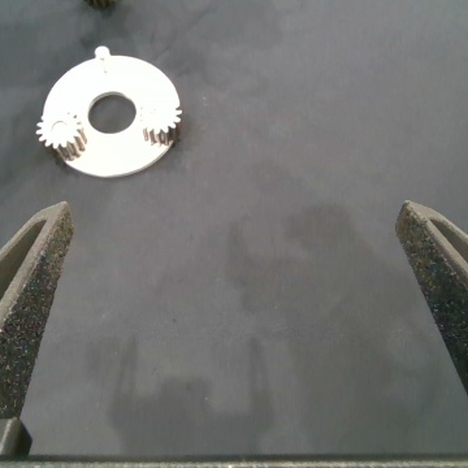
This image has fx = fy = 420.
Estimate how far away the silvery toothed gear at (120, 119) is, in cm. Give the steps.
True size ~ 13.9 cm
Endpoints: (48, 94), (175, 138)
Size in the image = sqrt((175 - 48)**2 + (138 - 94)**2) = 134 px
Distance from the camera = focal length * true size / size in the image = 420 * 13.9 / 134 = 43.6 cm
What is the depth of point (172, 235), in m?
0.396
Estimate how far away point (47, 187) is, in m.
0.411
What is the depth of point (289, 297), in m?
0.379
